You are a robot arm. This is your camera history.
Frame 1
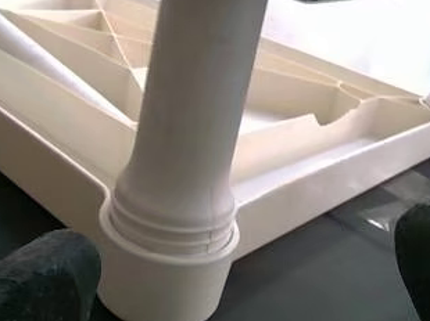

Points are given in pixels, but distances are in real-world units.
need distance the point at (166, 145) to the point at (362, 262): 15.2 cm.
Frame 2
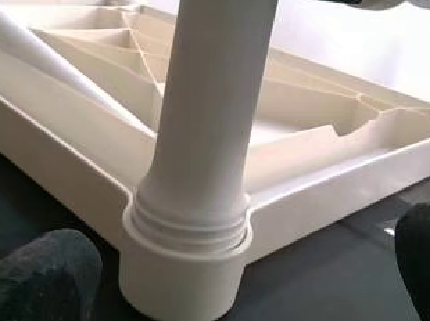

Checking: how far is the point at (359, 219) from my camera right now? 35.5 cm.
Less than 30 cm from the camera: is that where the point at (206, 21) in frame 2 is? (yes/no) Yes.
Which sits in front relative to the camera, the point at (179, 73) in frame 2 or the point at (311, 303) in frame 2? The point at (179, 73) in frame 2.
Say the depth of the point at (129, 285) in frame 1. 21.4 cm.
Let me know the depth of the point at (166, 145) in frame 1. 19.9 cm.
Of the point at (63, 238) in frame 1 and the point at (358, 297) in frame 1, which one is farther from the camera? The point at (358, 297) in frame 1.
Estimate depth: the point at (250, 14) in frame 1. 18.1 cm.
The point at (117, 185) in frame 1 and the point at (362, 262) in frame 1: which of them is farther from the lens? The point at (362, 262) in frame 1.
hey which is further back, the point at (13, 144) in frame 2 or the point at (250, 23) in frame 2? The point at (13, 144) in frame 2.
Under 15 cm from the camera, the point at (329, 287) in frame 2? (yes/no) No.
